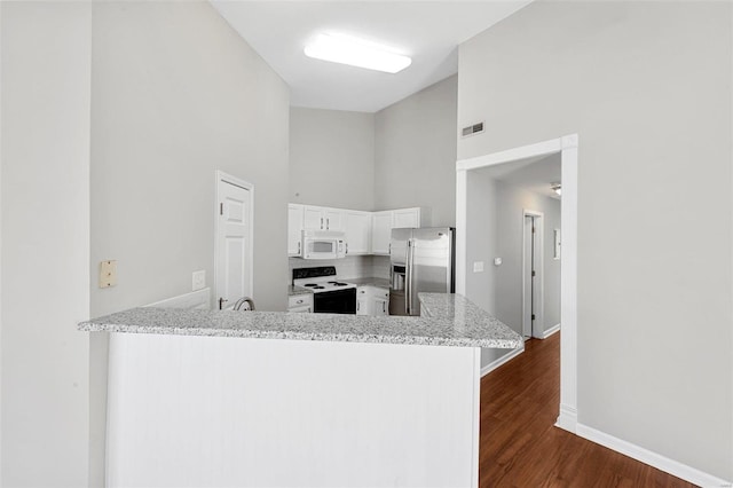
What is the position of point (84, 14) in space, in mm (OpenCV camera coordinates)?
(-1256, -1021, 1373)

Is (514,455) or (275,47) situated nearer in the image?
(514,455)

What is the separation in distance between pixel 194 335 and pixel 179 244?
39.2 inches

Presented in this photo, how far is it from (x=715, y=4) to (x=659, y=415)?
2442mm

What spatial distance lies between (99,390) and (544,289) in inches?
205

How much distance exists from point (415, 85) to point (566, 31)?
2.02m

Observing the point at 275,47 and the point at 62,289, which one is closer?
the point at 62,289

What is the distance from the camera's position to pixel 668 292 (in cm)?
191

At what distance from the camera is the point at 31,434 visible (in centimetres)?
134

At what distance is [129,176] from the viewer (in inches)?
62.6

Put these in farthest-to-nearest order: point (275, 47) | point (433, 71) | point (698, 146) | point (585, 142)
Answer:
point (433, 71) > point (275, 47) > point (585, 142) > point (698, 146)

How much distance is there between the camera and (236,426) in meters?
1.29

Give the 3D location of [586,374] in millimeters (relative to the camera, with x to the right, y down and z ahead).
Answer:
(1606, 947, 2248)

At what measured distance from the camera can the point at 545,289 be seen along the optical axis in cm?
483

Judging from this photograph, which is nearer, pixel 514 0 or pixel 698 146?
pixel 698 146

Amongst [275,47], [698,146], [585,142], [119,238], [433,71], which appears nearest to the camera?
[119,238]

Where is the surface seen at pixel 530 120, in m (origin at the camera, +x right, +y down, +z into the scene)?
(1.36, -1.02, 2.55)

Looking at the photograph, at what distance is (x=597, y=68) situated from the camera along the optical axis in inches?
86.2

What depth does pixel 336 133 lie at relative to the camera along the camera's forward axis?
16.6 ft

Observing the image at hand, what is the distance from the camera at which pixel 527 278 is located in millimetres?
4461

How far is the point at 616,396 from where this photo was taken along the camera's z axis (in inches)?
83.1

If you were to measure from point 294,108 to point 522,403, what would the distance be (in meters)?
4.78

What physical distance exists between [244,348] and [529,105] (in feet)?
9.04
